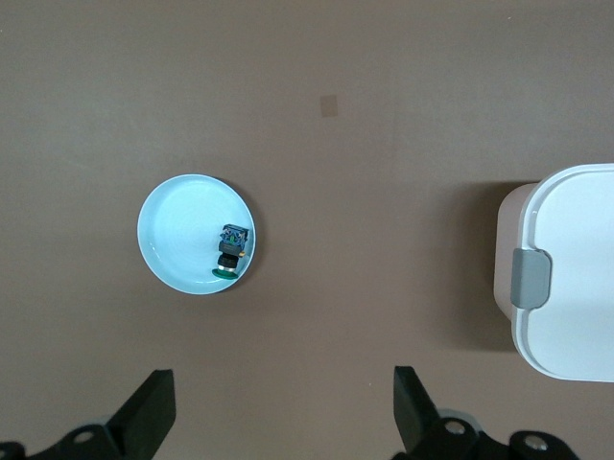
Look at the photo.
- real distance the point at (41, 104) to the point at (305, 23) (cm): 42.2
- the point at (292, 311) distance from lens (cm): 58.2
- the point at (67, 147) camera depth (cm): 57.5
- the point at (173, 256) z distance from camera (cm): 58.3
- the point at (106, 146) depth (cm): 56.9
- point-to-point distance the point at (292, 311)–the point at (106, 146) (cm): 38.4
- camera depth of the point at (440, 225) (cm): 54.0
